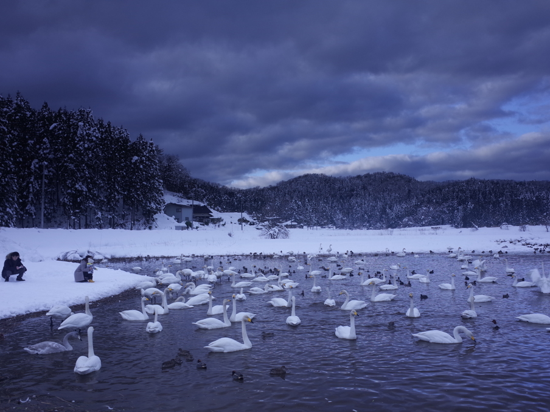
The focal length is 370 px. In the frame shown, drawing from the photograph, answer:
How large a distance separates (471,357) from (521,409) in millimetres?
2659

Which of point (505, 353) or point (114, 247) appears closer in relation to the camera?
point (505, 353)

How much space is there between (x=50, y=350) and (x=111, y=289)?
9404mm

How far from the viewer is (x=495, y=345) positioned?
33.0ft

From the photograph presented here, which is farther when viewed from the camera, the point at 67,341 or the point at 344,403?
the point at 67,341

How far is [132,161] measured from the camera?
6338 cm

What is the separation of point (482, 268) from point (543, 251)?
51.0 ft

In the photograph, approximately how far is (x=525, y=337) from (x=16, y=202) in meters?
56.5

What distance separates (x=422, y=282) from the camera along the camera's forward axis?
20.7 meters

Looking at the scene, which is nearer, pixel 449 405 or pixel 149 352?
pixel 449 405

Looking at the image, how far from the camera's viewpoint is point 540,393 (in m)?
7.21

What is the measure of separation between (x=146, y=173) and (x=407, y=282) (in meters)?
55.1

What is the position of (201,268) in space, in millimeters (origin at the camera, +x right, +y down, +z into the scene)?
(-5867, 4969, 29883)

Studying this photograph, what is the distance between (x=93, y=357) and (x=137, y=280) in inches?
551

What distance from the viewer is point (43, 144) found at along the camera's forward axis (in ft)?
179

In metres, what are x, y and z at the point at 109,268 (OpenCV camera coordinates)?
(-11.51, 4.40, 26.38)

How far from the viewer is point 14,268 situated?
17.7 m

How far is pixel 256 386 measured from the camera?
7.82 metres

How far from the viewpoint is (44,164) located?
174ft

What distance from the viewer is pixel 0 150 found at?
44555 mm

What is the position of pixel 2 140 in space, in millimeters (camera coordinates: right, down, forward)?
(-32068, -7755, 44805)

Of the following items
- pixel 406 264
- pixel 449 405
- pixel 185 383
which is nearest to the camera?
pixel 449 405

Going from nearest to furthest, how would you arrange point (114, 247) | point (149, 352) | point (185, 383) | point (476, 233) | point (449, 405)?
point (449, 405)
point (185, 383)
point (149, 352)
point (114, 247)
point (476, 233)
